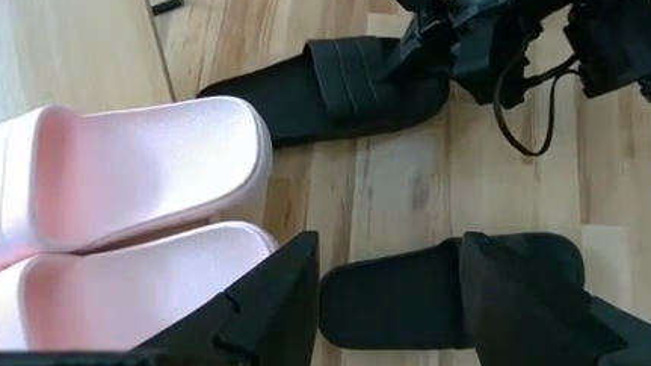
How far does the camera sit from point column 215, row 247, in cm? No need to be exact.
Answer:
It's 31 cm away.
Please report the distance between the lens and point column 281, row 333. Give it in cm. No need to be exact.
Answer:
Approximately 7 cm.
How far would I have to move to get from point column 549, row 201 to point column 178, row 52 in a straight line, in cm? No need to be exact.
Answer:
Around 43 cm.
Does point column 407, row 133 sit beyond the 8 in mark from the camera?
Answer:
Yes
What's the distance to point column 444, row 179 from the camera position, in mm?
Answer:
493 mm, roughly.
